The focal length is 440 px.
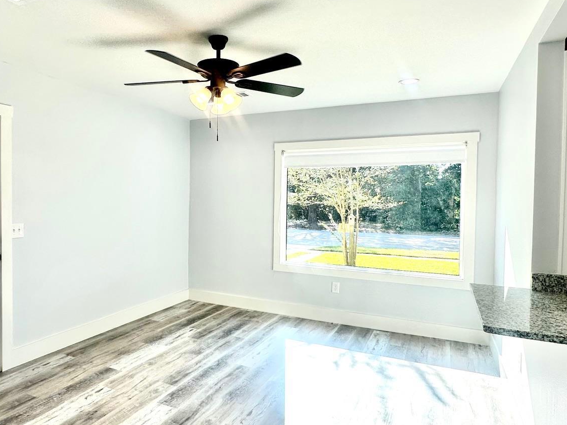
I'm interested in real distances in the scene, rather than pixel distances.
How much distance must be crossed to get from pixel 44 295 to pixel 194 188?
2.42 m

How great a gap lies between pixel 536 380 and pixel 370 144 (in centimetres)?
279

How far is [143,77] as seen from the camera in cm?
359

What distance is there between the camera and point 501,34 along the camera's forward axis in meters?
2.83

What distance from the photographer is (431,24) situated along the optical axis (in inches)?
105

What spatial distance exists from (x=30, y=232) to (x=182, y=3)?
2359 mm

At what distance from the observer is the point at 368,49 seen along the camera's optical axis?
3045 millimetres

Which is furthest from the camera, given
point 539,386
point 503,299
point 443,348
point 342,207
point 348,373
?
point 342,207

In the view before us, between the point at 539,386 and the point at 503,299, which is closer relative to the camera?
the point at 503,299

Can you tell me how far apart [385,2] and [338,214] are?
9.81 ft

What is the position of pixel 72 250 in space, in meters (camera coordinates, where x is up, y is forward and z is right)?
(-0.35, 3.84, -1.97)

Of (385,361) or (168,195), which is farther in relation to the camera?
(168,195)

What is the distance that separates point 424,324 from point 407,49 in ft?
9.16

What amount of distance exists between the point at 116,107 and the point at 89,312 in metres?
2.07

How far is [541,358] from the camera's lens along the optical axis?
249 centimetres

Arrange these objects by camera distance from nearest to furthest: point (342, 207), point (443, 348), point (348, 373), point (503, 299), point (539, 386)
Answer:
point (503, 299) → point (539, 386) → point (348, 373) → point (443, 348) → point (342, 207)

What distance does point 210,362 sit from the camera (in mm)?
3629

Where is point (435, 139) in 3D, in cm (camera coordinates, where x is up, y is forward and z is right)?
(73, 459, 147)

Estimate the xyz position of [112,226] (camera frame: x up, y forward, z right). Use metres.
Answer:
(-0.15, 4.31, -1.78)

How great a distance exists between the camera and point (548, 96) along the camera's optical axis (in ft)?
7.80

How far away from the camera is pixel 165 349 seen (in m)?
3.84

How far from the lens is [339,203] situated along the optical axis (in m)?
5.10

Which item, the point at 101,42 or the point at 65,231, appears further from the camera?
the point at 65,231
